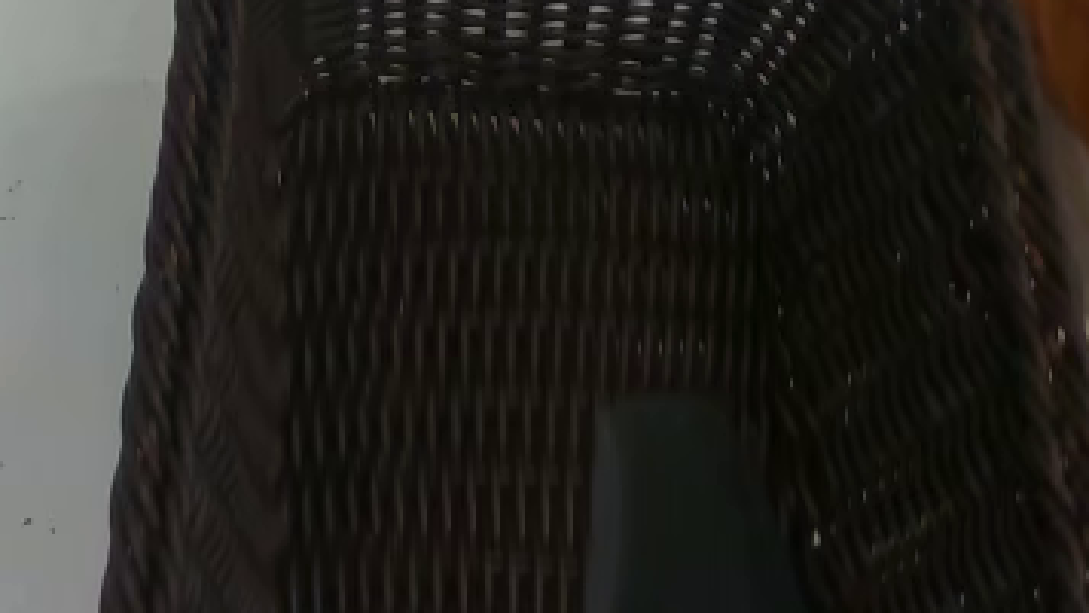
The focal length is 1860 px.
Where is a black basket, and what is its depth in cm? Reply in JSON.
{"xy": [471, 279], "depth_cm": 50.6}
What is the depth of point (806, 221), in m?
0.51
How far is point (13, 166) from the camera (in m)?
0.53
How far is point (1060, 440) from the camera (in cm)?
39.1
